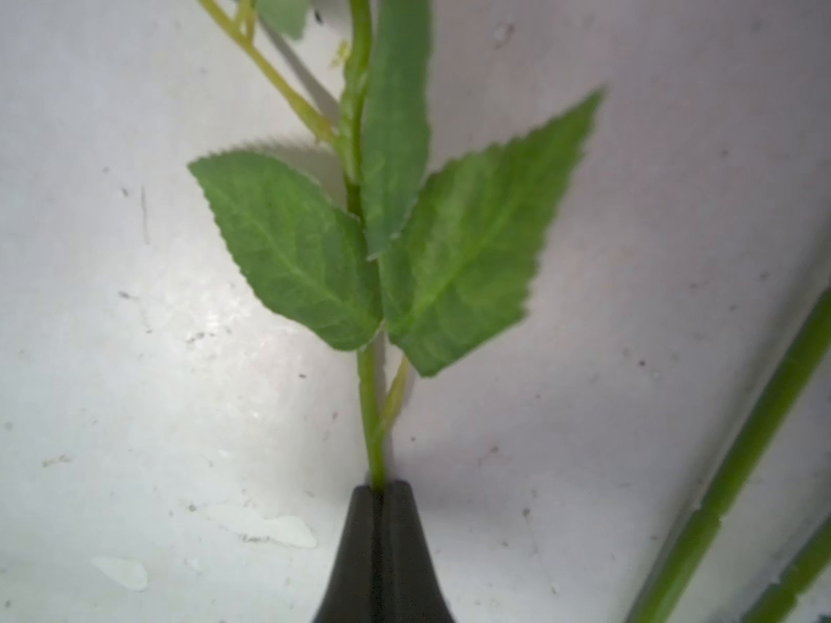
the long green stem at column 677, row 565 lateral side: Right.
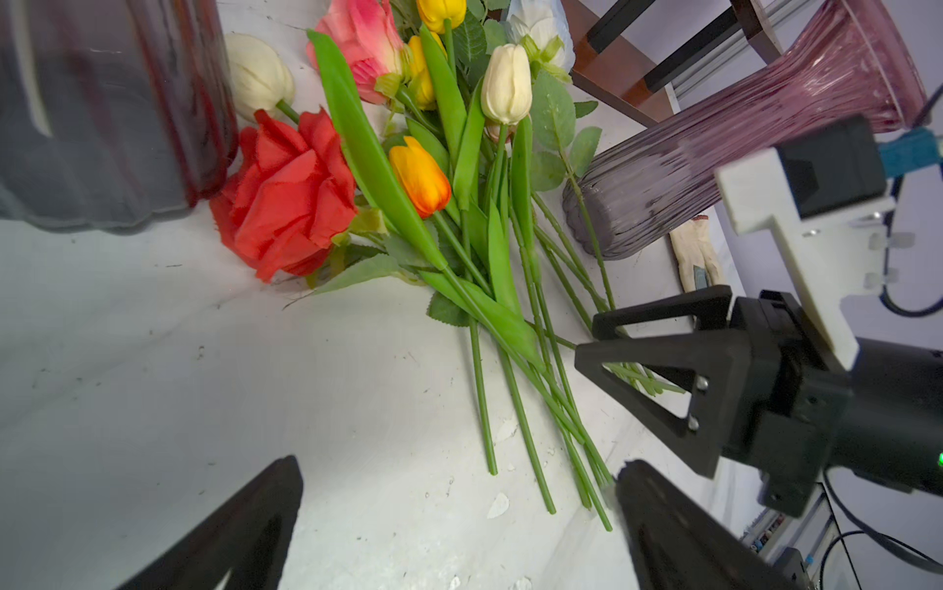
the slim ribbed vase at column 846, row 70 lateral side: Right.
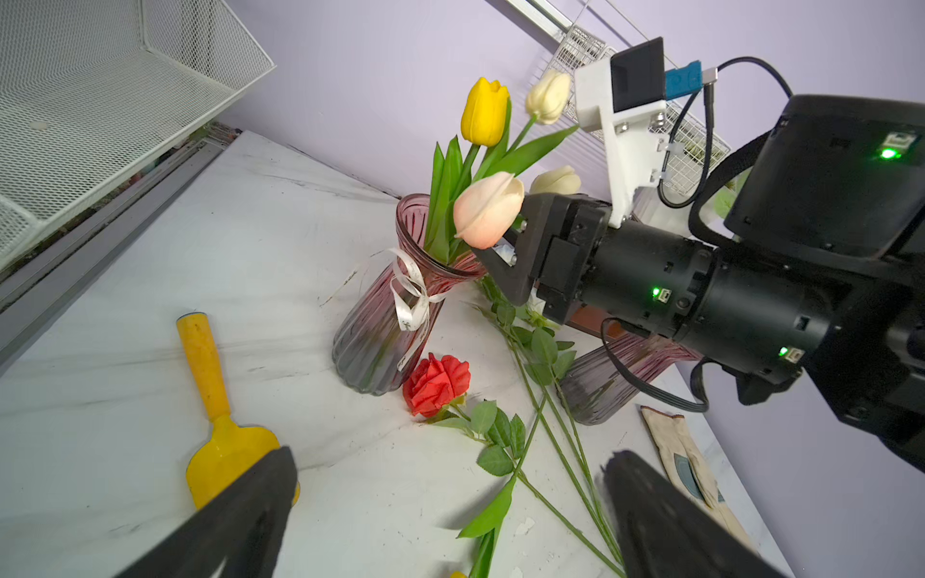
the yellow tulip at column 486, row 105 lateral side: Right.
